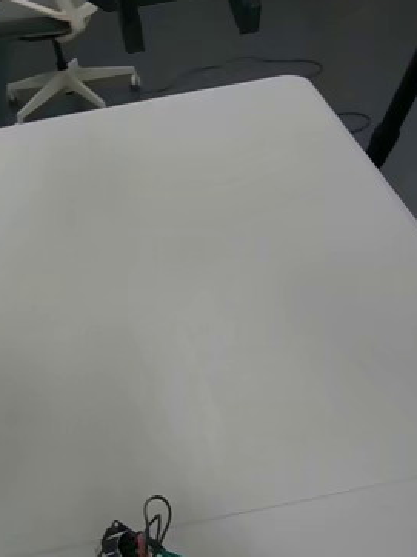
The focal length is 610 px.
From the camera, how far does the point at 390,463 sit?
0.52 metres

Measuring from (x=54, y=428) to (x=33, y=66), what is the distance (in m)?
3.29

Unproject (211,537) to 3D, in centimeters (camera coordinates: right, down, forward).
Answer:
(0.3, 21.6, 48.6)

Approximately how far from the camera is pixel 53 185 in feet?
3.21

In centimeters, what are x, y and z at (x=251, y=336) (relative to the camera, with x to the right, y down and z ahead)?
(4.7, 6.4, 66.4)

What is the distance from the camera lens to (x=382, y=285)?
0.71m

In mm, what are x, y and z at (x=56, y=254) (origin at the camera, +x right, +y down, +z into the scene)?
(-208, -31, 827)

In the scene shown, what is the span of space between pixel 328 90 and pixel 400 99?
176.6 centimetres

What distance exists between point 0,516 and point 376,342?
410 mm

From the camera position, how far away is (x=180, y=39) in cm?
357.8

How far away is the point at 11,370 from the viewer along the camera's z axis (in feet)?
2.17

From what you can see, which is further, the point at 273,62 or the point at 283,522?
the point at 273,62

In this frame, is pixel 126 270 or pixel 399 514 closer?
pixel 399 514

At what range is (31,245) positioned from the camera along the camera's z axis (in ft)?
2.79

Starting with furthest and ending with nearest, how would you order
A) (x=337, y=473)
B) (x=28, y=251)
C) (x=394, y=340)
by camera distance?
1. (x=28, y=251)
2. (x=394, y=340)
3. (x=337, y=473)

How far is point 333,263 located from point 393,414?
0.23 m

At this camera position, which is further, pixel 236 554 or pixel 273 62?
pixel 273 62

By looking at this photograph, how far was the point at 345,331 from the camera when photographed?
0.66m

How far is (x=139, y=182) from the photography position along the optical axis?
0.95 metres

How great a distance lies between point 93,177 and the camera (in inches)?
38.59

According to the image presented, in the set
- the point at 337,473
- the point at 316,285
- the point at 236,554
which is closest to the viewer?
the point at 236,554

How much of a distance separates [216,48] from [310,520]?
10.709 feet

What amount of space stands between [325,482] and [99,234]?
48.5cm
